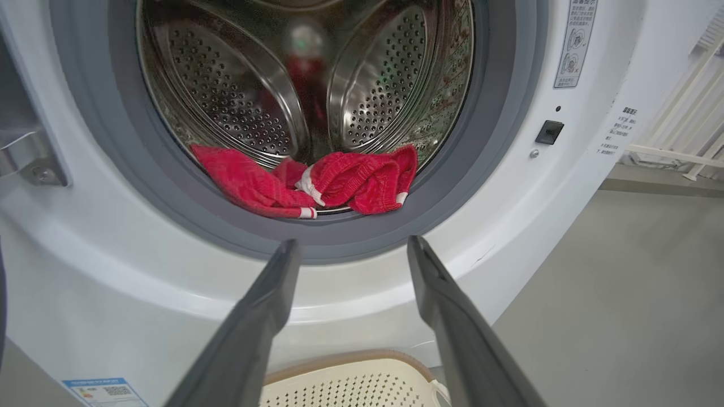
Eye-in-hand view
Looking through the camera, the spot at [196, 245] is about 22.5cm away.
The picture puts the spot at [384, 208] at a depth of 29.4cm.
Out of the spot at [360, 299] and the spot at [253, 174], the one further from the camera is the spot at [360, 299].
In camera coordinates, the spot at [433, 148] has a depth of 29.9cm.
The spot at [402, 314] lies at roughly 34.3cm from the camera.
Seen from the camera, the spot at [114, 232] lies at a depth of 19.6cm.
Between the spot at [114, 232] and the spot at [253, 174], the distance is 11.7cm.
As the crow flies, the spot at [360, 299] to the spot at [433, 148] is 19.0cm.
